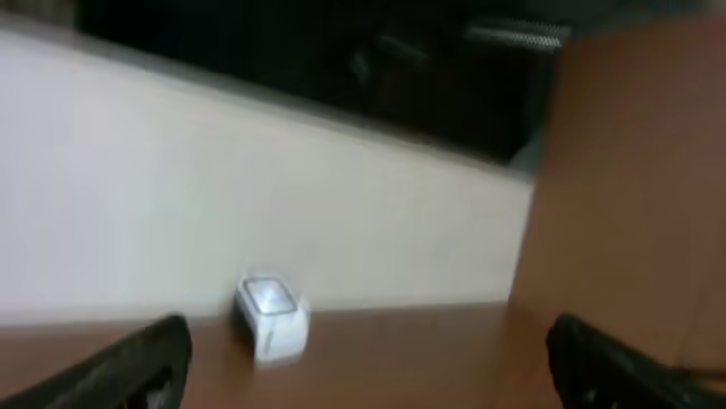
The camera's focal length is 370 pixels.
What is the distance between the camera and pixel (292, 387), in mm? approx. 452 millimetres
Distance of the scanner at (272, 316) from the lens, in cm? approx. 52.9 centimetres
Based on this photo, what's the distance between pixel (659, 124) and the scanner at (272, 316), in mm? approx. 912 millimetres
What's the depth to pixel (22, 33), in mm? approx. 432 millimetres
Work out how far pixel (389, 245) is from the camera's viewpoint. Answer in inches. approx. 31.5 inches
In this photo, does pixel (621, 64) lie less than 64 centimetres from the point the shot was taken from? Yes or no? no
